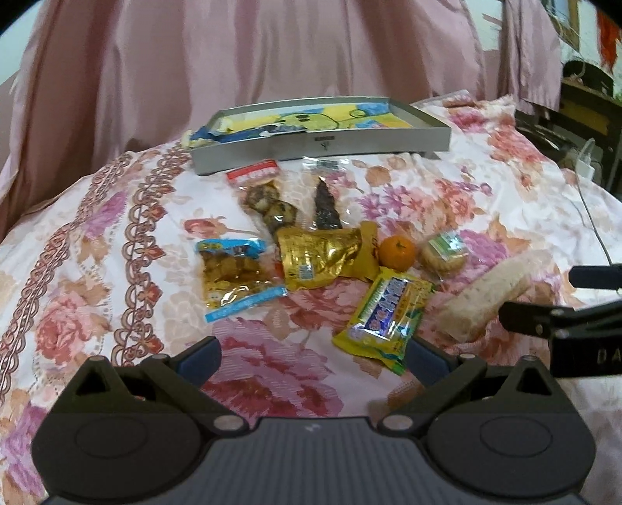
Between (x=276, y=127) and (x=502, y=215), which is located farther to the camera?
(x=276, y=127)

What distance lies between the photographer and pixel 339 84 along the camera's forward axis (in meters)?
0.586

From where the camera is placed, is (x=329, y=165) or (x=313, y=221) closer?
(x=313, y=221)

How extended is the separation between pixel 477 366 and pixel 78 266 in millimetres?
382

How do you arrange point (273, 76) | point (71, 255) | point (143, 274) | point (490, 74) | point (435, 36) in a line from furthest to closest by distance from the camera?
point (490, 74) > point (273, 76) > point (435, 36) > point (71, 255) > point (143, 274)

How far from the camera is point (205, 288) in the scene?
0.785ft

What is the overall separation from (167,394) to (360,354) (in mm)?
153

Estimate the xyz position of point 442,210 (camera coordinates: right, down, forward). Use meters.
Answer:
(0.158, -0.072, 0.324)

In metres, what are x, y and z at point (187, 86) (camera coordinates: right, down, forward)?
(-0.284, -0.413, 0.511)

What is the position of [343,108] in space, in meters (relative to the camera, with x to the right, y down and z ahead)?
(0.060, -0.320, 0.510)

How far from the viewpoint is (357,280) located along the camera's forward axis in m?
0.273

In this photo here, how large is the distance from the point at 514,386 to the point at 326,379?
0.143m

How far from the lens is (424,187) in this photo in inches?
12.84

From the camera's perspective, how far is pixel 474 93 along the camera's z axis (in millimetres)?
479

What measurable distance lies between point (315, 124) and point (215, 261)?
33.3cm

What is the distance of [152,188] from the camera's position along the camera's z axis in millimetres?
305

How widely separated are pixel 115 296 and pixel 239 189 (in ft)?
0.573

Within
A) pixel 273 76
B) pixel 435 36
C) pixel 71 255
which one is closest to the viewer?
pixel 71 255

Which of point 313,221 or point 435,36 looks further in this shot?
point 435,36

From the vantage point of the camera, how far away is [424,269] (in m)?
0.281

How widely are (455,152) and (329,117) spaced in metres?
0.238

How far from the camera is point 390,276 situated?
0.856 feet

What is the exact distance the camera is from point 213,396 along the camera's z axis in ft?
0.584
